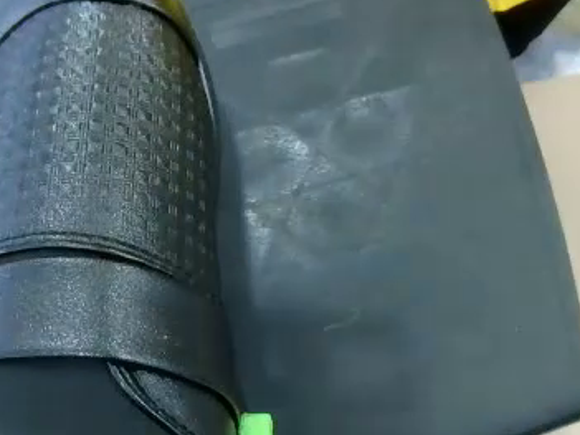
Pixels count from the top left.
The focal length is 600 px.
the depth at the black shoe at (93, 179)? 126 millimeters
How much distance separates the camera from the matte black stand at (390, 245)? 272 millimeters
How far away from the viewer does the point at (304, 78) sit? 278 millimeters
